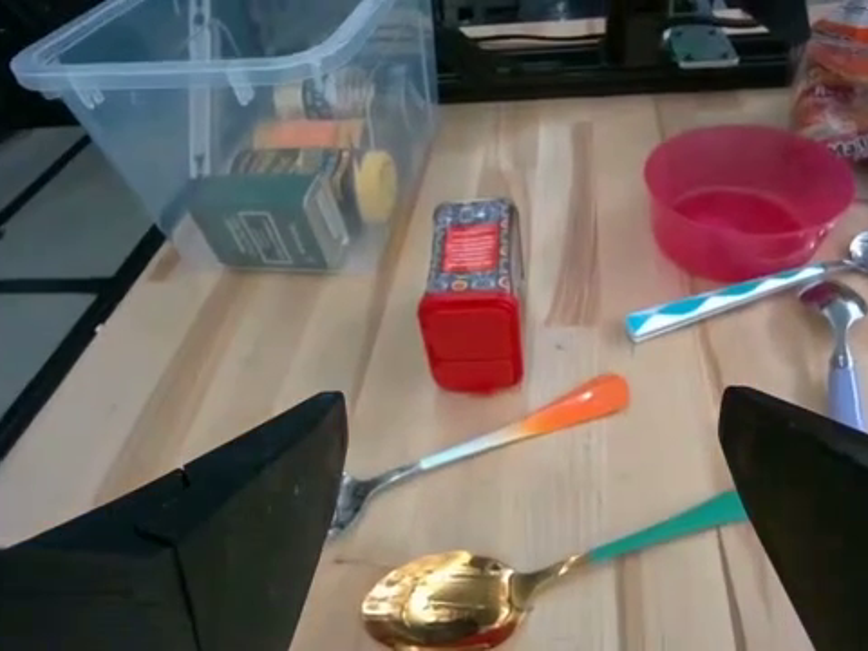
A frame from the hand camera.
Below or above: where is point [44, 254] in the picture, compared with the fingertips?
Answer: Above
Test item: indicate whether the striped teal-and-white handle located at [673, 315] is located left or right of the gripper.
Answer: Right
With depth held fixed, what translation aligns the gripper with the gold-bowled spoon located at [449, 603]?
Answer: Left: 0.027 metres / down: 0.120 metres
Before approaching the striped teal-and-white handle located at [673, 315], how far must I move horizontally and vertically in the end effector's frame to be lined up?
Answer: Right: 0.087 metres / down: 0.055 metres
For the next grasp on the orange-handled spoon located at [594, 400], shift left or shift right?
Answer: Right
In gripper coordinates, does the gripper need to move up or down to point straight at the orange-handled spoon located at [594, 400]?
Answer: Down
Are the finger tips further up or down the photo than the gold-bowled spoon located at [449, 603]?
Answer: Up
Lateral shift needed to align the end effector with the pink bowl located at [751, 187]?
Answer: Right: 0.165 metres
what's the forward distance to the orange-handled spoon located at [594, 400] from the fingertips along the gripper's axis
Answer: 0.171 metres
